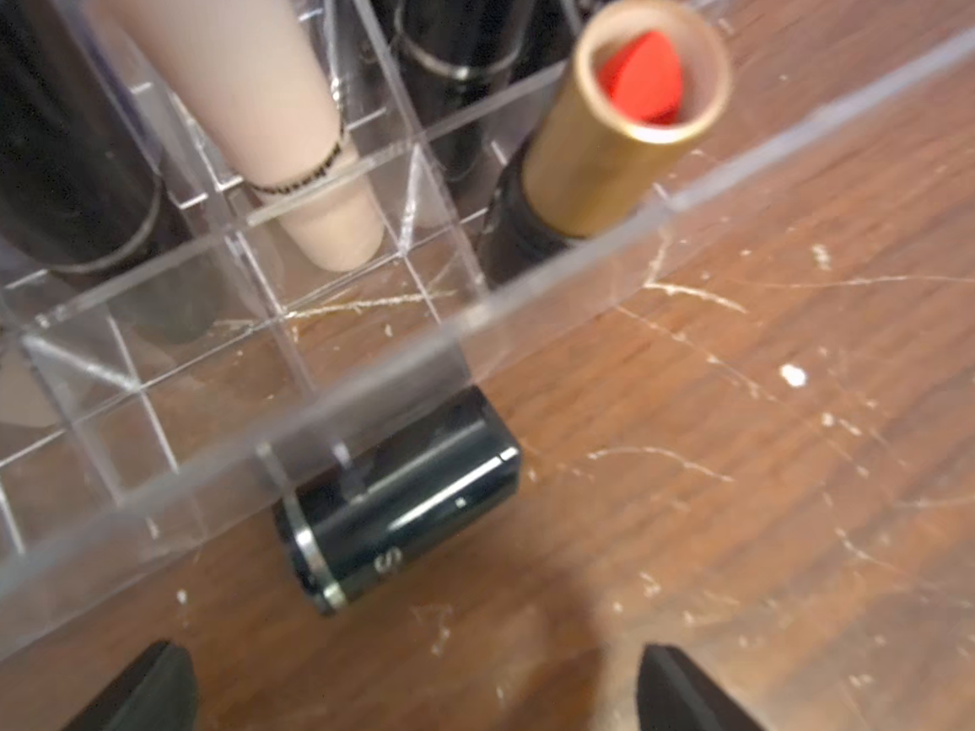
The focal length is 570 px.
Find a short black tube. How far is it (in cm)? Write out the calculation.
Pixel: (400, 499)
Edge pixels: (292, 566), (506, 425)
Size in pixels = sqrt((506 - 292)**2 + (566 - 425)**2) = 256 px
True size ~ 4.2 cm
Depth = focal length * true size / size in pixels = 570 * 4.2 / 256 = 9.4 cm
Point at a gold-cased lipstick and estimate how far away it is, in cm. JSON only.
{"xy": [607, 153], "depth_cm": 6.7}
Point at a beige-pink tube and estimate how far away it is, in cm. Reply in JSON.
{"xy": [211, 47], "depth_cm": 6.8}
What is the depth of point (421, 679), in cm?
10.4
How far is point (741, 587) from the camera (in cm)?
11.3
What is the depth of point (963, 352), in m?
0.128
